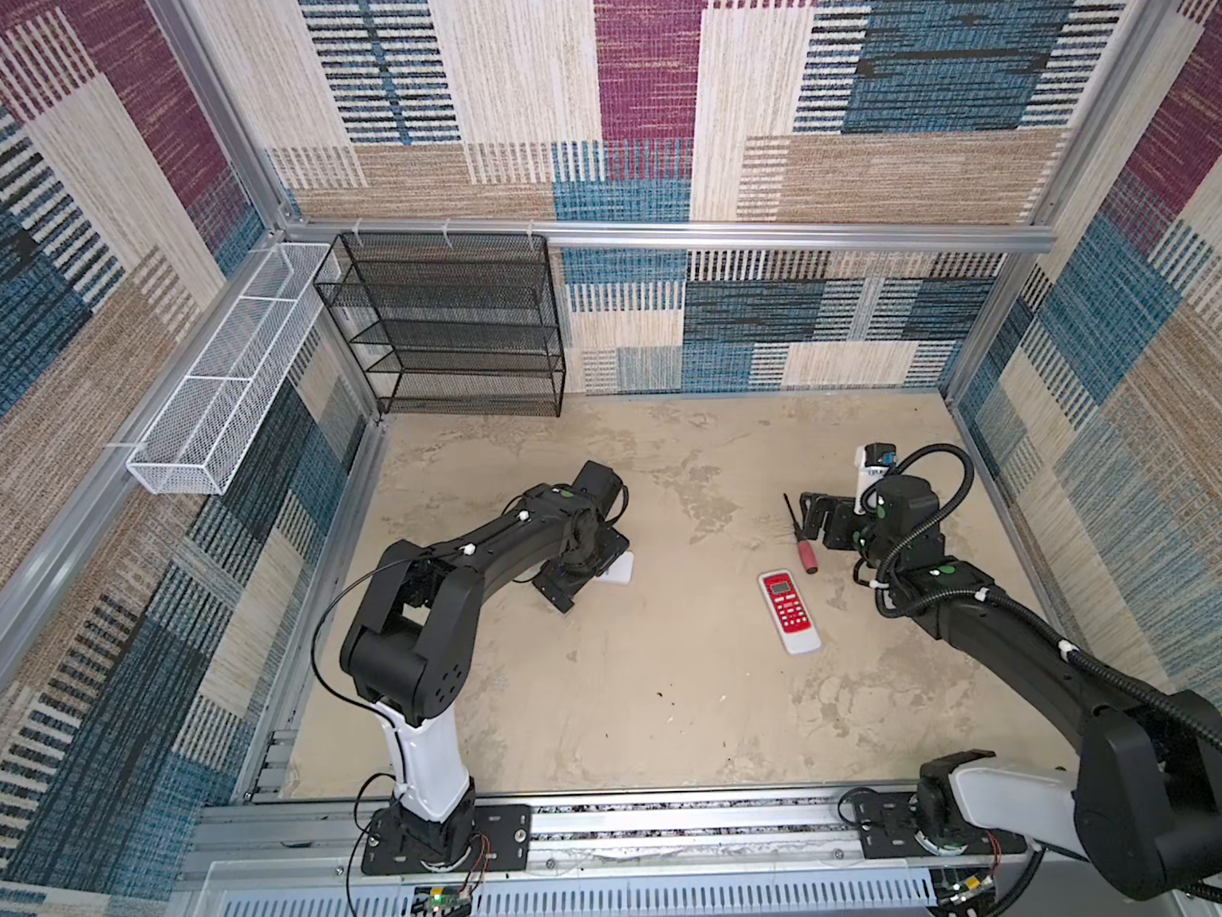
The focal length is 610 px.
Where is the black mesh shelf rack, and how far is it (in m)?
(437, 323), 1.125 m
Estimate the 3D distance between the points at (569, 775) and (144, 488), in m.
0.605
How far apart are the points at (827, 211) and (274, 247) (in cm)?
85.6
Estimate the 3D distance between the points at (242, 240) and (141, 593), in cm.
50.9
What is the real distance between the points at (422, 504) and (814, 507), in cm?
67.9
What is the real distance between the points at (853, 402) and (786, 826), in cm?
78.2
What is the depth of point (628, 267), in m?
1.053
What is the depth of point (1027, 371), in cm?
104.0
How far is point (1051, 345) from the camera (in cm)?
97.8
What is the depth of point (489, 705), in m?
0.855
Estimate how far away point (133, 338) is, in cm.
68.2
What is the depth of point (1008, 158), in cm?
91.0
